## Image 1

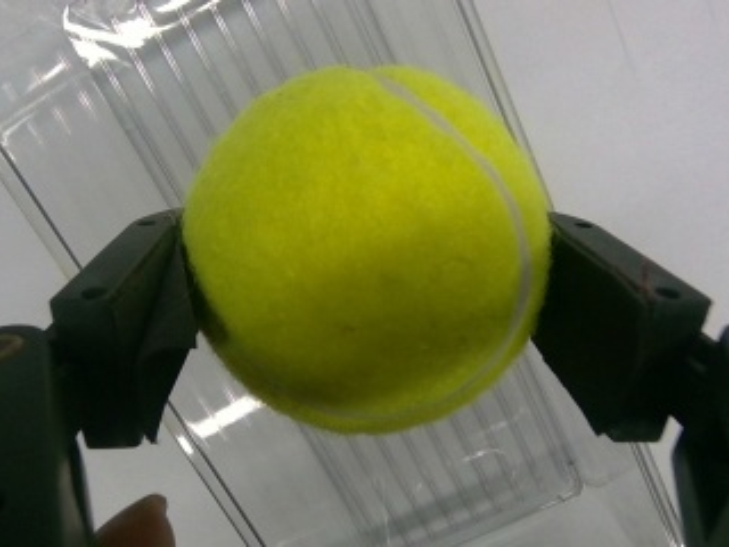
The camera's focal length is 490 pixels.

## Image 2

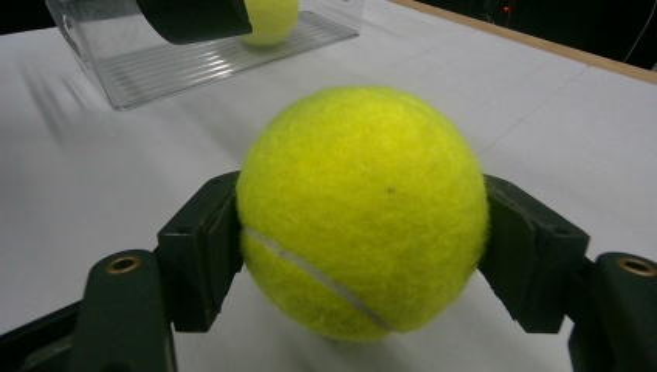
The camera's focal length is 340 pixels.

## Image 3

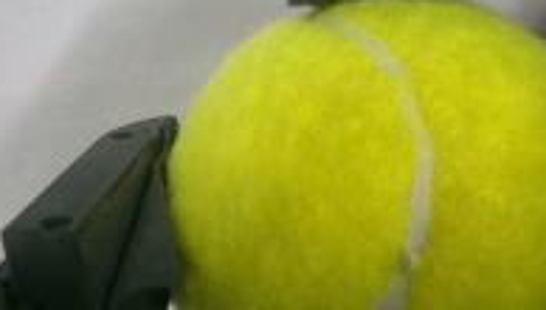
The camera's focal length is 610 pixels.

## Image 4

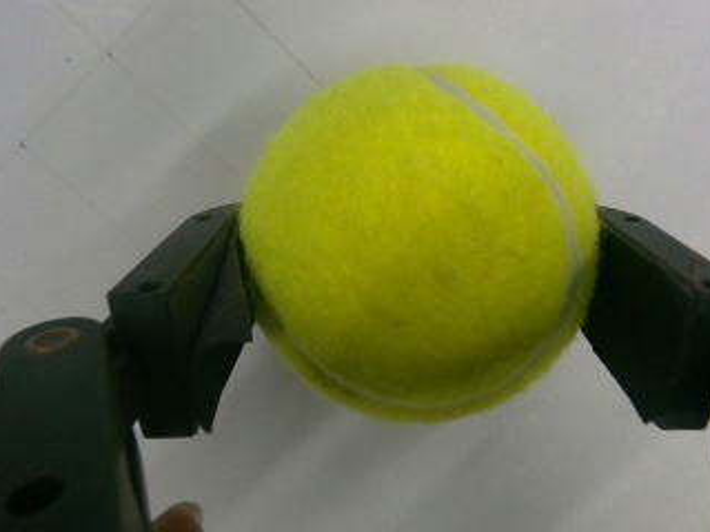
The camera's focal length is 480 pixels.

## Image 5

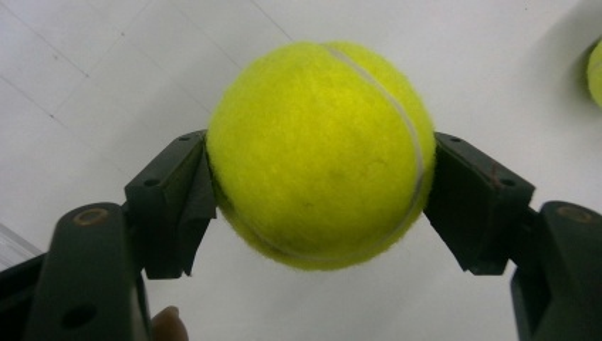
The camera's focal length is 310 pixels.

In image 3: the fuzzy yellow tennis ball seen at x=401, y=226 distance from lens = 2.7 in.
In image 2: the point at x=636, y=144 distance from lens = 8.9 in.
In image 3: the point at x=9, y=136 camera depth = 6.1 in.
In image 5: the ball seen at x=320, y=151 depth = 3.0 in.
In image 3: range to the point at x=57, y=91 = 6.1 in.
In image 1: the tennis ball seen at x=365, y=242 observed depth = 3.1 in.
